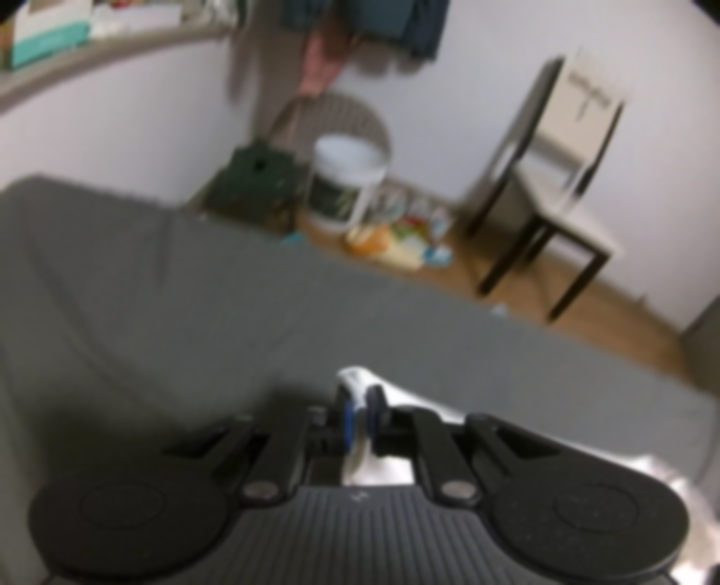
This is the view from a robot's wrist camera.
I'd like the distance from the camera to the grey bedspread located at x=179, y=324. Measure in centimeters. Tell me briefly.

I'd say 21.1 centimetres.

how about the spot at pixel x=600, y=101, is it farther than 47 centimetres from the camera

yep

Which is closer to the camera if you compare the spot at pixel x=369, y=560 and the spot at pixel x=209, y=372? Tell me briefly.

The closer one is the spot at pixel x=369, y=560.

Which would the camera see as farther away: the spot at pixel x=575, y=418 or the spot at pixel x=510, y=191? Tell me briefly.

My answer is the spot at pixel x=510, y=191.

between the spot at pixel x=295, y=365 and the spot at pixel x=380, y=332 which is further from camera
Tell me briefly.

Looks like the spot at pixel x=380, y=332.

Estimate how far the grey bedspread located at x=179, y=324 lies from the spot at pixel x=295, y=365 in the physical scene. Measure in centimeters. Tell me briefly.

They're about 8.4 centimetres apart.

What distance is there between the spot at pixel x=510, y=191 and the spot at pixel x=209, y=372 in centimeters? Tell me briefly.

Close to 139.4 centimetres.

